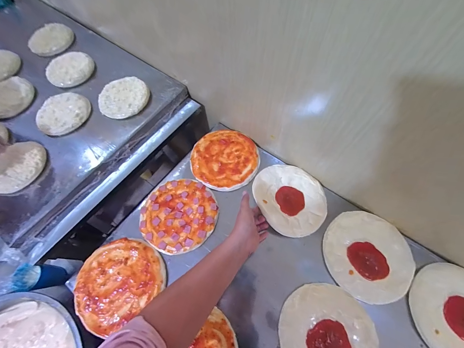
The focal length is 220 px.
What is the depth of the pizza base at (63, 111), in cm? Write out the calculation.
Endpoints: (36, 114), (90, 114)
True size ≈ 15.8 cm
Apparent size = 90 - 36 = 54 px
Distance = focal length * true size / apparent size = 220 * 15.8 / 54 = 64.4 cm
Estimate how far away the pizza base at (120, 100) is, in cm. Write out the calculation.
Endpoints: (98, 97), (149, 97)
True size ≈ 15.6 cm
Apparent size = 149 - 98 = 51 px
Distance = focal length * true size / apparent size = 220 * 15.6 / 51 = 67.3 cm
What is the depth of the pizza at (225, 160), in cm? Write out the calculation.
Endpoints: (190, 160), (260, 160)
True size ≈ 20.4 cm
Apparent size = 260 - 190 = 70 px
Distance = focal length * true size / apparent size = 220 * 20.4 / 70 = 64.1 cm
